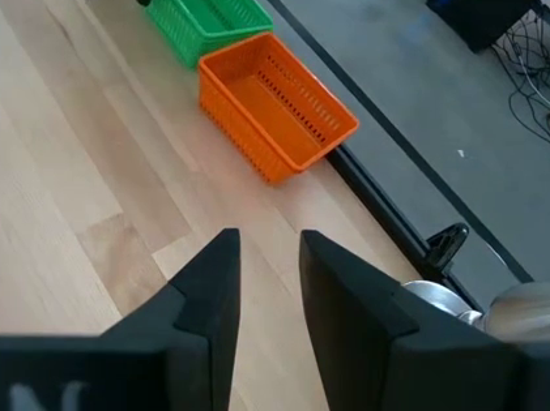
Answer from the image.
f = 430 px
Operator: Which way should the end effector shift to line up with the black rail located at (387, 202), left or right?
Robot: Right.
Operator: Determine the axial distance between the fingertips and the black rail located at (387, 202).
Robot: Approx. 0.343 m.
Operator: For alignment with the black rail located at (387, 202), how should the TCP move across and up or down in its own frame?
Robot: Right by 0.166 m; down by 0.141 m.
